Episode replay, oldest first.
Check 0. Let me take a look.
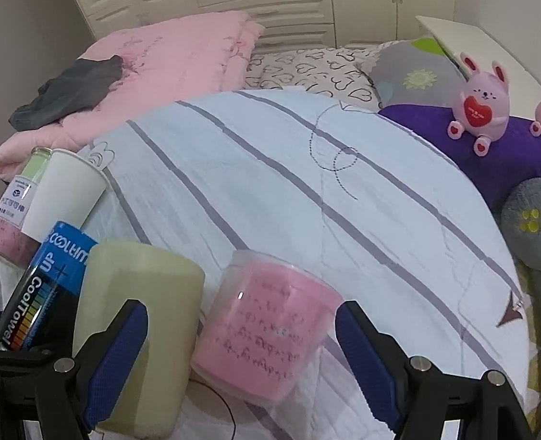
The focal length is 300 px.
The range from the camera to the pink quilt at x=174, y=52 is 0.89 m.
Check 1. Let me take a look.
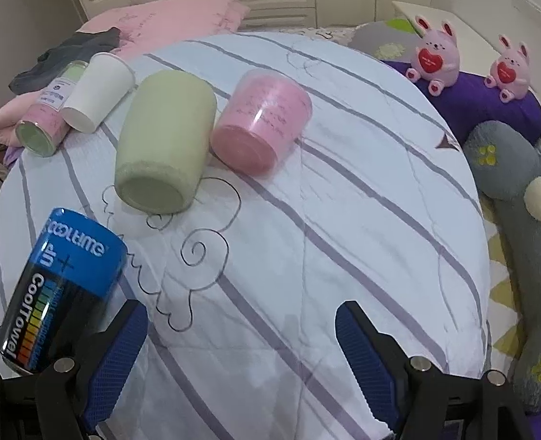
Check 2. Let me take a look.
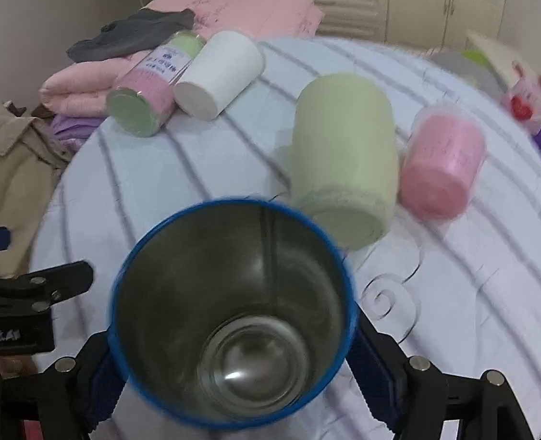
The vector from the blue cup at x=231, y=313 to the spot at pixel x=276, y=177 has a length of 0.13 m.
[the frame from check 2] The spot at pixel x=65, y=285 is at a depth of 0.12 m.
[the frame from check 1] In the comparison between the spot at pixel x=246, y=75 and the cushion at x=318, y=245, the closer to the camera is the cushion at x=318, y=245.
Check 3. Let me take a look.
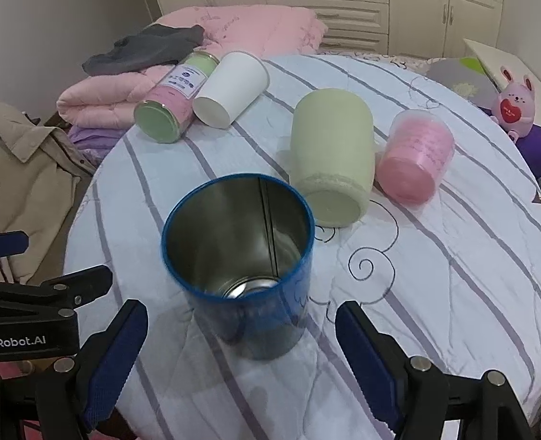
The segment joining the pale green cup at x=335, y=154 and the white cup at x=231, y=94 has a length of 0.17 m.
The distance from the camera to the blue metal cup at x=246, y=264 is 0.19 m.
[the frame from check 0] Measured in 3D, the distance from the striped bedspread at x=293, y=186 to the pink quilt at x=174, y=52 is 0.93 m.
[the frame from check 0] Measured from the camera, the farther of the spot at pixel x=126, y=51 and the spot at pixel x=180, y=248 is the spot at pixel x=126, y=51.
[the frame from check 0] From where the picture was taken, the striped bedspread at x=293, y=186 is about 0.24 m away.
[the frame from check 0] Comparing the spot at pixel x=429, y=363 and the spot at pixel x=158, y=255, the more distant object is the spot at pixel x=158, y=255.
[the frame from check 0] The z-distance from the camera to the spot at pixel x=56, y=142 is 0.71 m.
